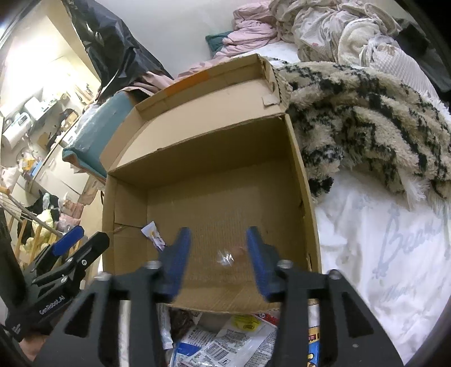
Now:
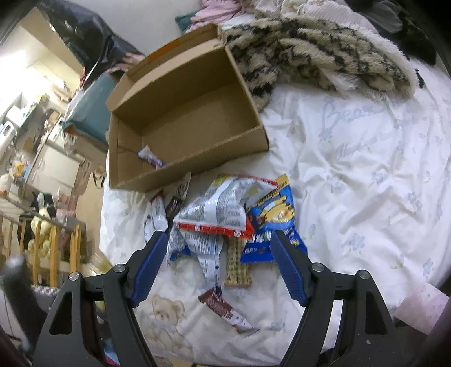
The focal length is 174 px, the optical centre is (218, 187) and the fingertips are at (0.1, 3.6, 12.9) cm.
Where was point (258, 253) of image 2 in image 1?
out of view
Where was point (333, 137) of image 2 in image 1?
[386, 276]
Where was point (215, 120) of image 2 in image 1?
[247, 216]
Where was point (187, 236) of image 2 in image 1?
out of view
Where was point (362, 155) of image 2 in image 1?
[405, 301]
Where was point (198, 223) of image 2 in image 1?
out of view
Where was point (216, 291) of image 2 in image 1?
out of view
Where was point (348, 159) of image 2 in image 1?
[391, 304]
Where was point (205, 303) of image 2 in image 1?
out of view
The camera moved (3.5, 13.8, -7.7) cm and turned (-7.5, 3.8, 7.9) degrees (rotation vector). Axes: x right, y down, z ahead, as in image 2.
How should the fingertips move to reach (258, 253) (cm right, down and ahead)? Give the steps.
In image 1: out of view, so can't triangulate
Depth by eye ≈ 18.0 cm
Right of the camera ≈ 4.5 cm
Down from the camera ≈ 7.3 cm
Offset = (right, down, depth) − fingertips = (4.5, 7.3, 18.0) − (0.1, 3.6, 12.9) = (4.4, 3.7, 5.1) cm
Is that point where the fingertips would close? no
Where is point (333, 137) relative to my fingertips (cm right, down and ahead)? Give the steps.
In image 1: (386, 276)
Lens distortion: too large to triangulate
Depth by eye ≈ 21.4 cm
Right of the camera ≈ 17.4 cm
Down from the camera ≈ -7.6 cm
Offset = (right, down, depth) − fingertips = (17.4, -7.6, 21.4) − (0.1, 3.6, 12.9) = (17.3, -11.2, 8.5) cm
Is that point where the fingertips would close? no
